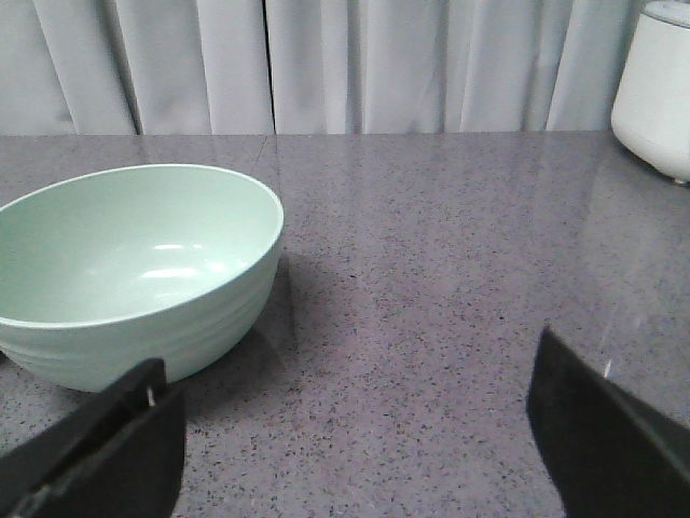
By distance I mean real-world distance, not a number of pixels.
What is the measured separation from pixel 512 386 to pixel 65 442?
1.034 ft

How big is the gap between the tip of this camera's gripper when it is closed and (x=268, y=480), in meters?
0.21

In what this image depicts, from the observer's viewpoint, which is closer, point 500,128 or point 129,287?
point 129,287

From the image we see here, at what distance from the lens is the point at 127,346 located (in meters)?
0.27

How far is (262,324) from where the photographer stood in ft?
1.33

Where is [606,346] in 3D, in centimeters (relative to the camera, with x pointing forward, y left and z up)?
(38.1, -18.8, -7.1)

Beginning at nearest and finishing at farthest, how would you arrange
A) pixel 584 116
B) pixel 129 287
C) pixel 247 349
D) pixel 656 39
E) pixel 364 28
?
pixel 247 349 < pixel 129 287 < pixel 656 39 < pixel 364 28 < pixel 584 116

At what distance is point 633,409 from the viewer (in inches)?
3.35

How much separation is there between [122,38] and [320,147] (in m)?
0.29

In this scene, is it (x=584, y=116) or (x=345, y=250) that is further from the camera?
(x=584, y=116)

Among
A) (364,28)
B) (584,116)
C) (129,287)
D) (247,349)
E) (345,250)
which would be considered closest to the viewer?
(247,349)

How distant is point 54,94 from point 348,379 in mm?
630

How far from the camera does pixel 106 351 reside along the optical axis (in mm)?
272

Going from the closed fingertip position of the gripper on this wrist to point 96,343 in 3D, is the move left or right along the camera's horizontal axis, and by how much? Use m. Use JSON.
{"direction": "left", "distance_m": 0.125}

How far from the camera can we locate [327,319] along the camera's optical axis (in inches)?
16.11

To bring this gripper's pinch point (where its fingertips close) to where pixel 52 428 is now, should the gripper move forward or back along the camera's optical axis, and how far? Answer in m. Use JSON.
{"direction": "back", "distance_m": 0.031}

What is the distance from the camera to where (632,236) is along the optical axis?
509mm

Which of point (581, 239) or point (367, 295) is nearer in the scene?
point (367, 295)

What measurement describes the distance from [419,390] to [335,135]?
0.49 m

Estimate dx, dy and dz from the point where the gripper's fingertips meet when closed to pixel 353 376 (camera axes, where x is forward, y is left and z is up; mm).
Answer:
(241, -5, -55)

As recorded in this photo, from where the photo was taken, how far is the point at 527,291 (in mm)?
437

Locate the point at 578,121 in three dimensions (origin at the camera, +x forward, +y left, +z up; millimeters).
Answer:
(751, -332, 175)

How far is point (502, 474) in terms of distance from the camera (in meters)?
0.29

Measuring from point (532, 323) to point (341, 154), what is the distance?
14.78 inches

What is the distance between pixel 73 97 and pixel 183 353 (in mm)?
586

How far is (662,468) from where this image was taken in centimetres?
7.1

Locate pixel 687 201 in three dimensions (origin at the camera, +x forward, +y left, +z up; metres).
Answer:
(0.571, -0.368, 0.048)
